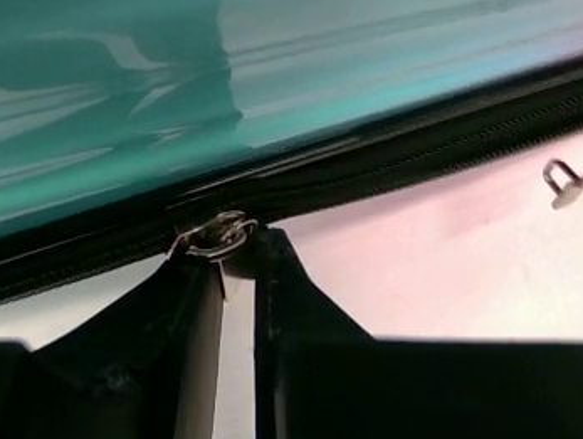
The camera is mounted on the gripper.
- I need to know: is pixel (298, 291) over 7.6 cm from the camera? Write 1 for yes and 0 for no.
- 1
- distance from camera to pixel (351, 184)? Answer in centimeters.
- 13.8 cm
- Could you figure out which of pixel (563, 158) and pixel (264, 192) is farther away?
- pixel (563, 158)
- Which object has the greater depth, pixel (556, 322) or pixel (204, 199)?
- pixel (556, 322)
- Give me the depth of pixel (91, 219). Answer in centimeters.
- 12.5 cm
